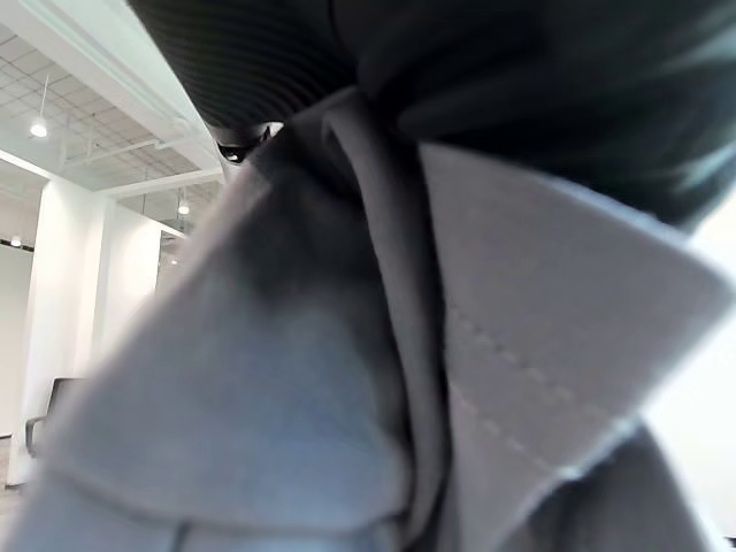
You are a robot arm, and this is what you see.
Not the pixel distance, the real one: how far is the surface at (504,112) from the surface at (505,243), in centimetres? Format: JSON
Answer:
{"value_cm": 1.8}
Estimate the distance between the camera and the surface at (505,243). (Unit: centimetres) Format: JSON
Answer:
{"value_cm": 5.2}
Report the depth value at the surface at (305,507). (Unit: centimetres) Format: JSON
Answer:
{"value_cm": 5.8}
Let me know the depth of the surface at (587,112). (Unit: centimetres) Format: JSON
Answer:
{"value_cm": 4.8}
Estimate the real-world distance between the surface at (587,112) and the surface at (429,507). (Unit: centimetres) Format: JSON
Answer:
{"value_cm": 6.5}
